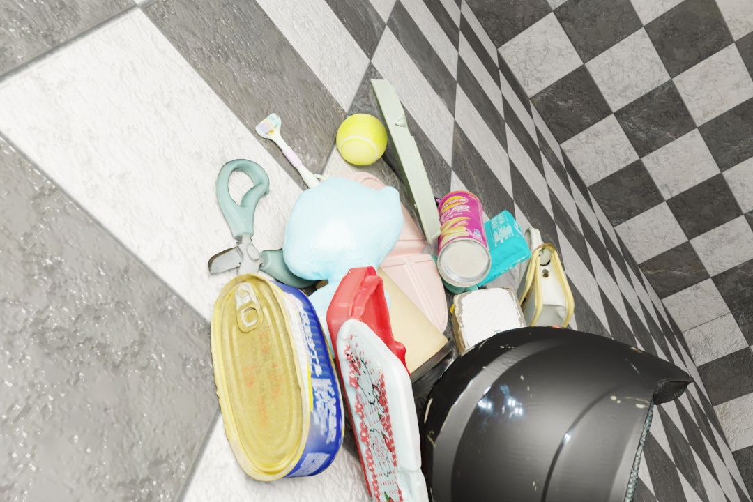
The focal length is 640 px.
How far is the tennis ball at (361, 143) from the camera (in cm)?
81.7
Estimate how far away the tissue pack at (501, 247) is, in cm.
100.4
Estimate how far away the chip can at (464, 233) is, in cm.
91.0
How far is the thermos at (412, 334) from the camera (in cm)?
61.4
